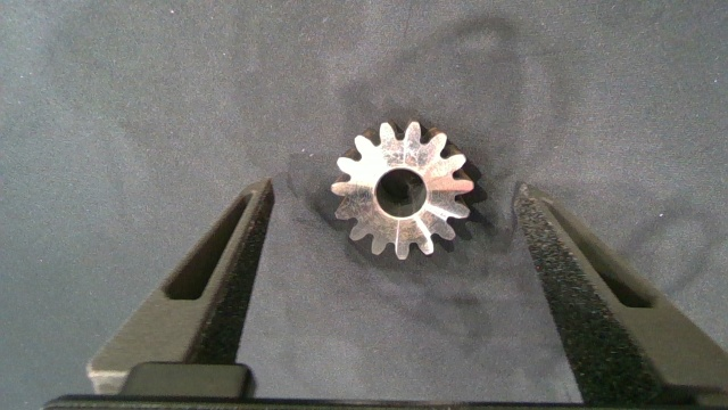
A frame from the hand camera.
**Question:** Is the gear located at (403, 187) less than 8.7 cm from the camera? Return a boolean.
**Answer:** False

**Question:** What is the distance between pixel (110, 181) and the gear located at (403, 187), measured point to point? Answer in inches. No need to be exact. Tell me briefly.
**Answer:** The segment joining pixel (110, 181) and the gear located at (403, 187) has a length of 5 in.

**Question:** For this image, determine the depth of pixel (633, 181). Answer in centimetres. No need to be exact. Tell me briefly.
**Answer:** Looking through the camera, pixel (633, 181) is about 13 cm away.

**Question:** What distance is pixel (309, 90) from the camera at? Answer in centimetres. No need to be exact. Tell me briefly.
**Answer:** Pixel (309, 90) sits 13 cm from the camera.

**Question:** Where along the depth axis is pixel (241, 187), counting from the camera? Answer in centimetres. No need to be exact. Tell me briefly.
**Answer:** The range from the camera to pixel (241, 187) is 14 cm.

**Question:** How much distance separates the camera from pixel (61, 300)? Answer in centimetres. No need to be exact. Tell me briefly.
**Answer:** In this image, the depth of pixel (61, 300) is roughly 16 cm.

